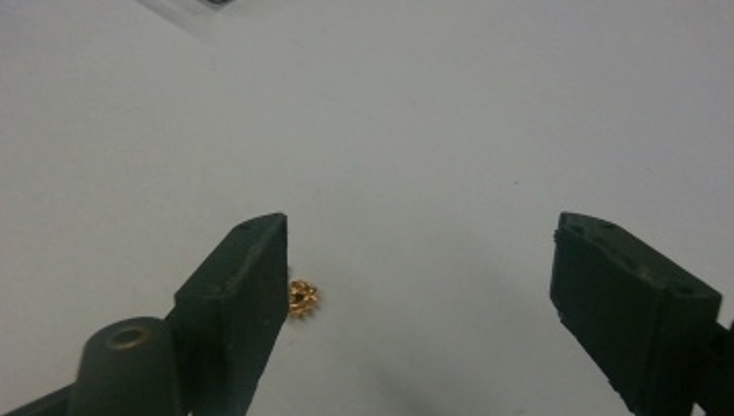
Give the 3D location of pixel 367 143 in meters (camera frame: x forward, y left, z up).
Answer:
(0.212, 0.000, 0.030)

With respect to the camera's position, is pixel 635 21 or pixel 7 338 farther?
pixel 635 21

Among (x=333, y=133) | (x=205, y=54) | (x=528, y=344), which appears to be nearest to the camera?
(x=528, y=344)

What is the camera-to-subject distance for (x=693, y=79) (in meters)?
0.237

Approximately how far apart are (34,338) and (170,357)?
0.448 ft

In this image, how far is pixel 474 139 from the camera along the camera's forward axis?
21.3 cm

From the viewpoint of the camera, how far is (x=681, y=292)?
0.066 metres

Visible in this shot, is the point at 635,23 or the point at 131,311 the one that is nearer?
the point at 131,311

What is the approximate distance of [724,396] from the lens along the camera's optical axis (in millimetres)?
60

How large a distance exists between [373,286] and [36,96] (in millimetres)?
202

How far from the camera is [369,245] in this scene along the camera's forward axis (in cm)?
18.1

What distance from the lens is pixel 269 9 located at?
27.7 cm

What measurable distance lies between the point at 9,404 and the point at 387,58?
219 mm

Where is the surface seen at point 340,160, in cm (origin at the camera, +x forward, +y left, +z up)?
(20.6, 1.2, 2.2)

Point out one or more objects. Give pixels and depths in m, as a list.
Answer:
- wheel (304, 299): 0.166 m

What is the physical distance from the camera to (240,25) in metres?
0.267

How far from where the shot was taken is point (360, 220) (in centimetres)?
18.8

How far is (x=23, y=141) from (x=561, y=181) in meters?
0.249
